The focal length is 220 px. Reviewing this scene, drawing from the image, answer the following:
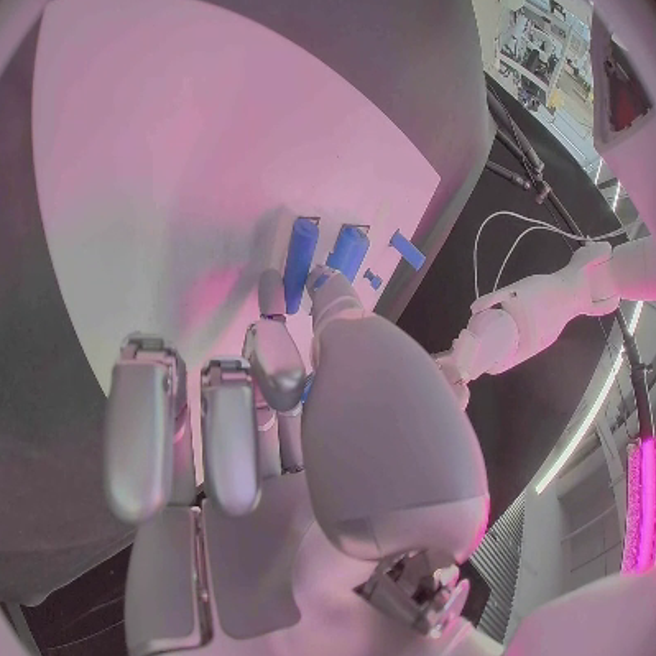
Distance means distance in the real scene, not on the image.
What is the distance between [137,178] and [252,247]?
6.9 cm

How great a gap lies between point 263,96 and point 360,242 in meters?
0.10

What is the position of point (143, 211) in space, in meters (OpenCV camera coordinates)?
(-0.069, -0.037, 0.063)

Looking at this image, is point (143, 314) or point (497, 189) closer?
point (143, 314)

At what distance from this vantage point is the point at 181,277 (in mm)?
92

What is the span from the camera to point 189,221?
0.08m

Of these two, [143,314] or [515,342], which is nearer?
[143,314]

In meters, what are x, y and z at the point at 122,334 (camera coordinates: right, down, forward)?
(-0.098, 0.001, 0.078)

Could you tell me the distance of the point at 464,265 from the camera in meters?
0.65

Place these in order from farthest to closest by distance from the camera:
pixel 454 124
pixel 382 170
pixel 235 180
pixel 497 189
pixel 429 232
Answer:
pixel 497 189
pixel 429 232
pixel 454 124
pixel 382 170
pixel 235 180

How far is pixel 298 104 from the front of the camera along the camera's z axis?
86mm

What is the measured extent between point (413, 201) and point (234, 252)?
0.23 m

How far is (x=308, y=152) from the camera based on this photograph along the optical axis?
0.352 ft

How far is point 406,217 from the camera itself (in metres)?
0.27

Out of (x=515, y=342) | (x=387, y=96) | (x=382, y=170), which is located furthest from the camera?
(x=515, y=342)

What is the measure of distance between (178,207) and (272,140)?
0.05 metres

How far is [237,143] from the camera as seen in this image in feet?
0.26

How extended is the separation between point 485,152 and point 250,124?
0.65 m

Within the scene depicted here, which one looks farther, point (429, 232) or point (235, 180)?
point (429, 232)

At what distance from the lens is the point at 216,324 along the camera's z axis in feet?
0.42

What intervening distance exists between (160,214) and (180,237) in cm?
1.3

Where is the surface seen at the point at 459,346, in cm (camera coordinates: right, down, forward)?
(21.7, 2.2, 33.1)

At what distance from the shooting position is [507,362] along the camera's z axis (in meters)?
0.30
